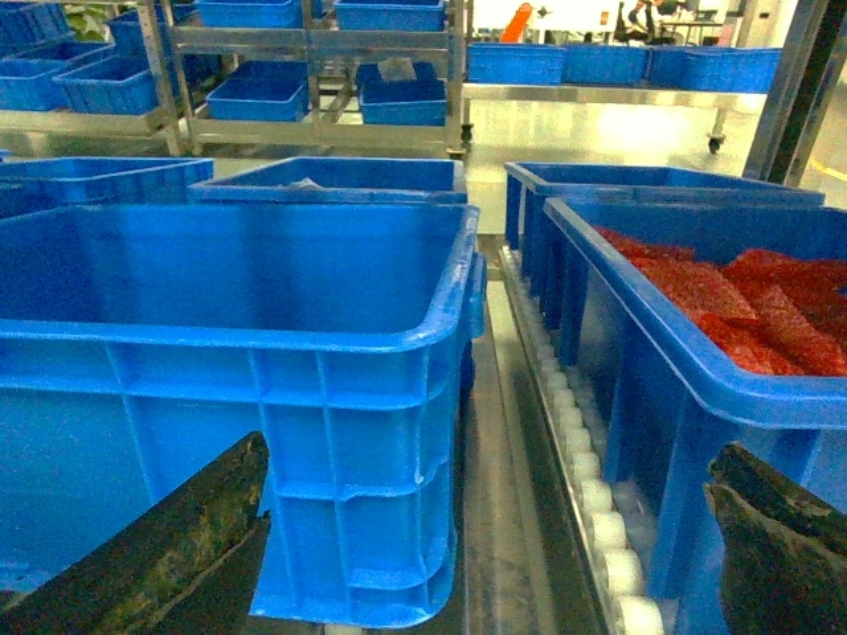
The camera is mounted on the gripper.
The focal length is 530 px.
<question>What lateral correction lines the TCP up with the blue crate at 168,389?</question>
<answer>left by 12.0 centimetres</answer>
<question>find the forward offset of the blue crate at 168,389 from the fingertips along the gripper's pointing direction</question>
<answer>10.0 centimetres</answer>
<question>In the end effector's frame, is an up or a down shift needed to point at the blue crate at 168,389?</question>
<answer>down</answer>
